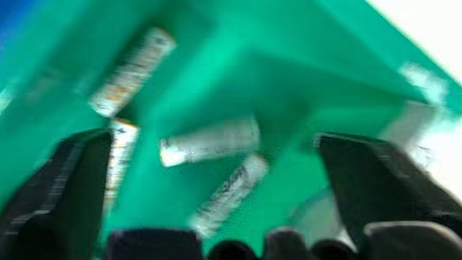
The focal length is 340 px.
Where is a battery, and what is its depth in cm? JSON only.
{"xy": [142, 59], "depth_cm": 16.8}
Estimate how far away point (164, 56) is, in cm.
17.5
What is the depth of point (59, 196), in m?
0.062
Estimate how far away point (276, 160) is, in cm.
19.1
